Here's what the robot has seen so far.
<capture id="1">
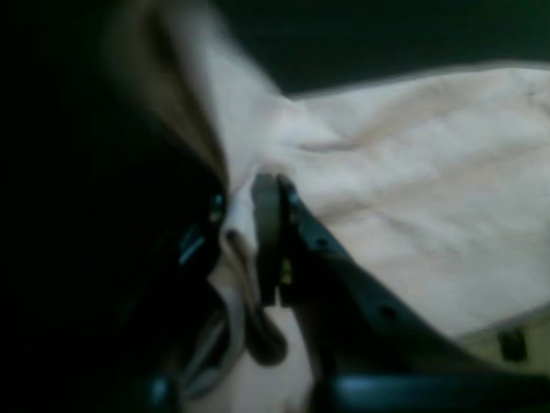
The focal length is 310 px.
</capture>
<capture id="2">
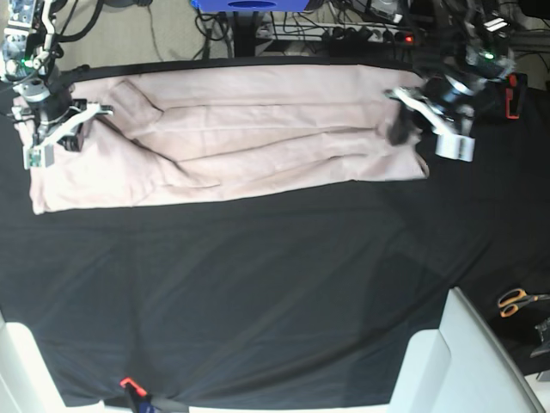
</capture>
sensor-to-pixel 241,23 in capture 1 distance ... 202 millimeters.
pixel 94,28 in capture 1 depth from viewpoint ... 171 millimeters.
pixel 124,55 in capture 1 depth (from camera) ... 172 millimeters.
